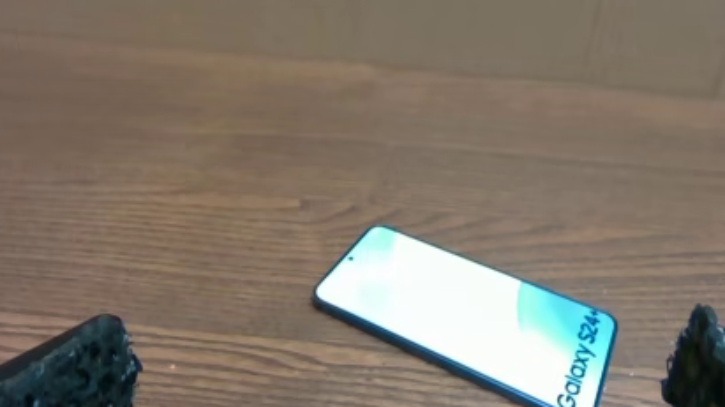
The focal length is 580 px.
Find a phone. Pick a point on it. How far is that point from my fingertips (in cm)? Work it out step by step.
Where the fingertips would meet: pixel (407, 348), depth: about 9.5 cm
Phone: pixel (523, 339), depth: about 30.1 cm
Ahead = object depth - fingertip depth = 30.1 - 9.5 = 20.6 cm
Right of the fingertips: about 5.9 cm
Down from the fingertips: about 6.8 cm
Total distance = sqrt(ahead^2 + right^2 + down^2) = sqrt(20.6^2 + 5.9^2 + 6.8^2) = 22.5 cm
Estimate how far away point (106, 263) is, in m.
0.338
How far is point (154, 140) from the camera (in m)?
0.459
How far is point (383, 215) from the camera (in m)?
0.396
